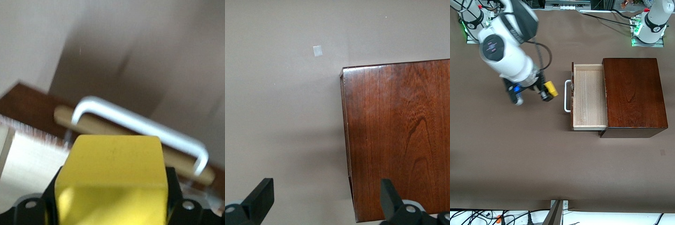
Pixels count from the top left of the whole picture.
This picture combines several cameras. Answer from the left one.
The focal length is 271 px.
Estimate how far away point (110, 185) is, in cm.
12.5
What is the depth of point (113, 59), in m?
0.424
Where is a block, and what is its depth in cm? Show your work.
Position in the image: (112, 191)
Endpoints: (53, 192), (168, 192)
Size in pixels = 168 - 53 = 115 px
True size ≈ 5.3 cm
Distance = focal length · true size / size in pixels = 271 · 5.3 / 115 = 12.5 cm
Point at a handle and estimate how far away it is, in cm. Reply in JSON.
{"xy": [142, 124], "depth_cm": 30.8}
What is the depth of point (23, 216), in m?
0.107
